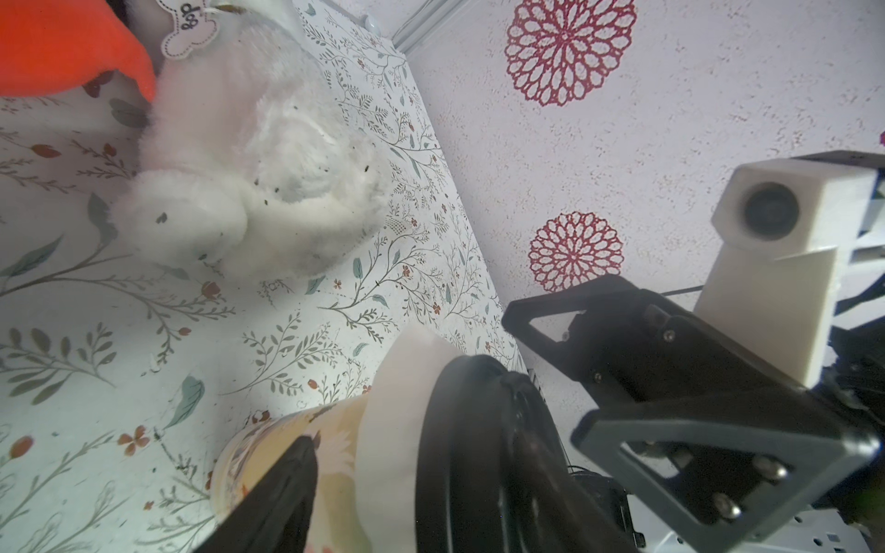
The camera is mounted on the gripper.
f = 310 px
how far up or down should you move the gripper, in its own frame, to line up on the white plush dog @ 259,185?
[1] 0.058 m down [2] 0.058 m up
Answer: [2]
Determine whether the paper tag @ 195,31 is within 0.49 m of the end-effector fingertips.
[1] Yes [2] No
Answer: [1]
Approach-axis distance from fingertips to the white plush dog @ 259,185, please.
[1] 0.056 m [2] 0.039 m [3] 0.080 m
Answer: [3]
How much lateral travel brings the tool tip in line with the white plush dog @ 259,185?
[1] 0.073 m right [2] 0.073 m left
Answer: [2]
